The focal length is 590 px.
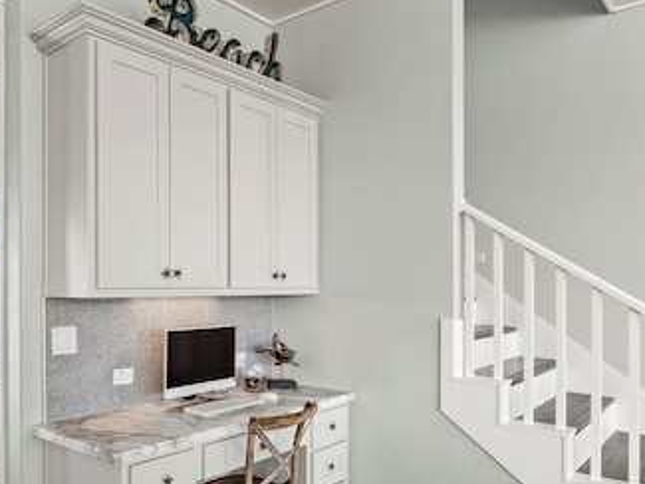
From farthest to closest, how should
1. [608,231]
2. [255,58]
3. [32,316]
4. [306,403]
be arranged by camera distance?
[608,231], [255,58], [306,403], [32,316]

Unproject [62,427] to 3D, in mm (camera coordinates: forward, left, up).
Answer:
(2267, 1091, -778)

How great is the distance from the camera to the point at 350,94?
3.50 metres

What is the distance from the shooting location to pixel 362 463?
3215 millimetres

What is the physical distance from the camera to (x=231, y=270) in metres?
2.91

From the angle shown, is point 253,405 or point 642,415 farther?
point 642,415

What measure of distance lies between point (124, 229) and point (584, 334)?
9.69ft

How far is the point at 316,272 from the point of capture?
11.4 ft

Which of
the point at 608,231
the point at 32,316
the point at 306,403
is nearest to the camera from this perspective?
the point at 32,316

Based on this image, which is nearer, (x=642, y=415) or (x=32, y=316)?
(x=32, y=316)

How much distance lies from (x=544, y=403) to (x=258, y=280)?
174 cm

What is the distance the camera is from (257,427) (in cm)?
232

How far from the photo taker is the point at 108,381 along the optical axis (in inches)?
103

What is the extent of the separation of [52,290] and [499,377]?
206 cm

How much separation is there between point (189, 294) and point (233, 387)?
2.73ft

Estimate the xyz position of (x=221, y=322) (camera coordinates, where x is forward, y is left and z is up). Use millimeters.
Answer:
(3369, 599, -474)

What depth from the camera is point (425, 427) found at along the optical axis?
3.04m

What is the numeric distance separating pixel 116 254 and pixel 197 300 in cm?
93

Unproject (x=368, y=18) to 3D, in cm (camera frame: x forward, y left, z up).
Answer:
(347, -22, 120)

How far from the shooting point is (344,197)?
136 inches

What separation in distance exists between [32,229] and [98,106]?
0.59m

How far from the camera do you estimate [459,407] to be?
2.93 meters

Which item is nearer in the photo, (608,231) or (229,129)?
(229,129)
